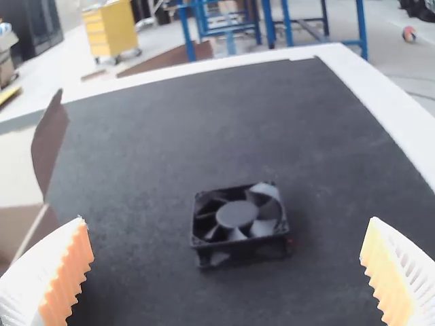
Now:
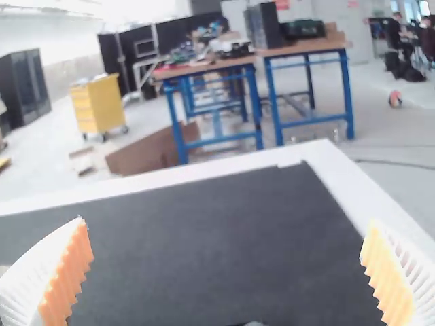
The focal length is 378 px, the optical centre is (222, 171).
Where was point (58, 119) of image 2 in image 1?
[71, 47]
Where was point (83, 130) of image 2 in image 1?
[95, 54]
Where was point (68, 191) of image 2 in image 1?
[74, 91]
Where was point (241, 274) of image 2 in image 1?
[248, 146]
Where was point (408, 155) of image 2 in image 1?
[421, 86]
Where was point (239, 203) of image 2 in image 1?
[249, 88]
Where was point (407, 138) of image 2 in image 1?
[420, 71]
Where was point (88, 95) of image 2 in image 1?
[100, 19]
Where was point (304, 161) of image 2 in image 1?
[317, 57]
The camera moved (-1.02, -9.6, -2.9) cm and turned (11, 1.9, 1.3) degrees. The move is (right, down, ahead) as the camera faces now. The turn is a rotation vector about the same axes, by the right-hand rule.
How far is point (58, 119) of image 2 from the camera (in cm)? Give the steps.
Match in image 1: (71, 47)
Lens distortion: too large to triangulate
Depth ≈ 795.5 cm
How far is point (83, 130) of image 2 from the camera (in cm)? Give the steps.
Match in image 1: (95, 54)
Lens distortion: too large to triangulate
Depth ≈ 535.3 cm
